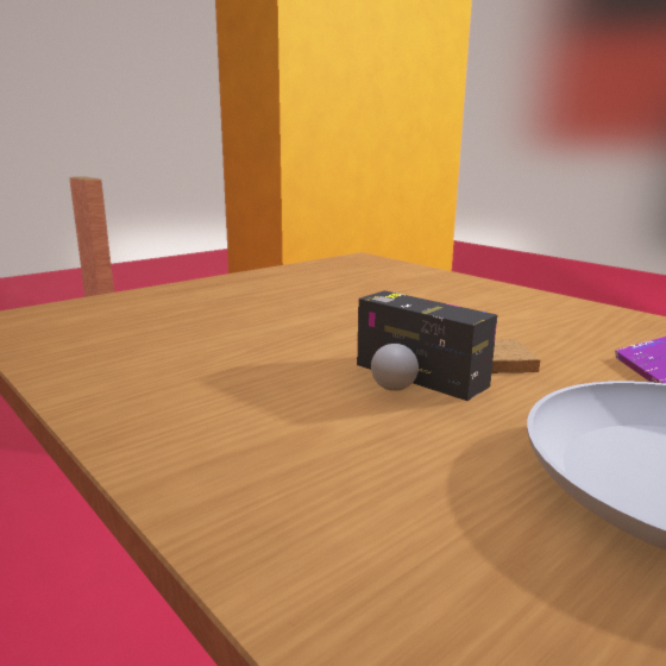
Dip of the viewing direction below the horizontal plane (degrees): 19°
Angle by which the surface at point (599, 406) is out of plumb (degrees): 46°
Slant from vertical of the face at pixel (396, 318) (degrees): 0°
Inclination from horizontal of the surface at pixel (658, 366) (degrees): 16°
